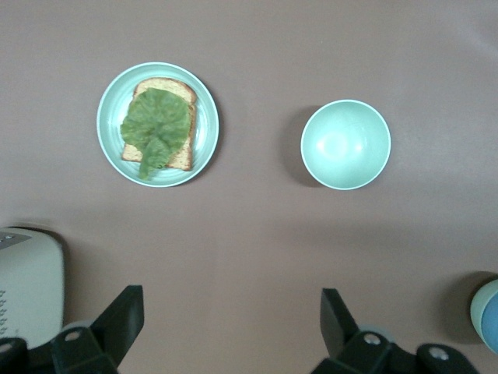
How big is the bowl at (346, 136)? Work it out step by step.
Real size: about 13.6 cm
Edge pixels: (300, 144), (390, 144)
Size in pixels = 390 - 300 = 90 px
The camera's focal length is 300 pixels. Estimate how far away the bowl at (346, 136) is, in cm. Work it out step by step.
Distance = focal length * real size / size in pixels = 300 * 13.6 / 90 = 45.3 cm
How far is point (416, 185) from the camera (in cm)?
51.2
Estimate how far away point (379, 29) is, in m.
0.485
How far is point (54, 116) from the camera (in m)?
0.512
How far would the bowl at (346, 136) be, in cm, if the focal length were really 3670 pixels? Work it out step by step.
Distance = focal length * real size / size in pixels = 3670 * 13.6 / 90 = 554.6 cm
